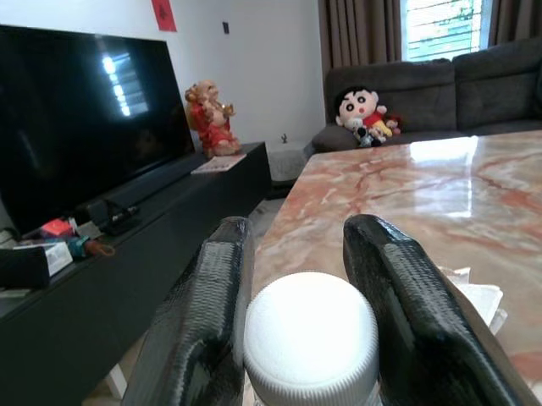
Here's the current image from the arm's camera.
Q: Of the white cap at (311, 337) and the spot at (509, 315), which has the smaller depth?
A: white cap at (311, 337)
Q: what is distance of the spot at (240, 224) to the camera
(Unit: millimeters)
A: 87
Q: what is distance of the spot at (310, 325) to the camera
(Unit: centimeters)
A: 6.5
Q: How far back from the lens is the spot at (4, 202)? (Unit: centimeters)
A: 100.0
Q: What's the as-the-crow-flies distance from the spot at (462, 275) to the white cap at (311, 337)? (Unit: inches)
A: 11.7
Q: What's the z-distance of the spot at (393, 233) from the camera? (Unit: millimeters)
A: 78
